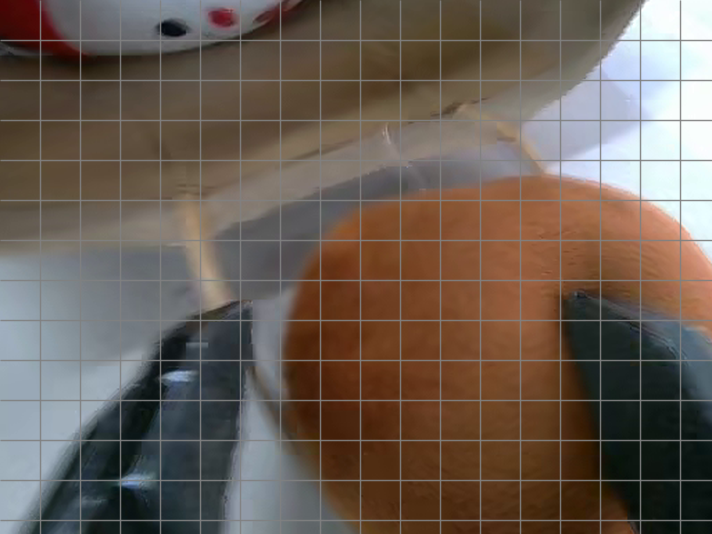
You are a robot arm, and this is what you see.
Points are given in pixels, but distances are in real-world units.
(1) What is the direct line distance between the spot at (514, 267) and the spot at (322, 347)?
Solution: It comes to 1.5 inches.
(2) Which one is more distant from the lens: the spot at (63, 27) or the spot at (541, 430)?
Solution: The spot at (63, 27) is the more distant one.
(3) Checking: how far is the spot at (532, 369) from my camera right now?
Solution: Roughly 3.7 inches.
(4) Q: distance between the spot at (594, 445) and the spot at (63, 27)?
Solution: Roughly 6.6 inches in a straight line.
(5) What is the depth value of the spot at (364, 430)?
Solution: I'd estimate 3.7 inches.
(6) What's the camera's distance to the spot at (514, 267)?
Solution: About 4.0 inches.
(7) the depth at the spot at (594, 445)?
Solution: I'd say 3.5 inches.
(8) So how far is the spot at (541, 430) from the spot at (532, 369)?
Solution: ~0.4 inches
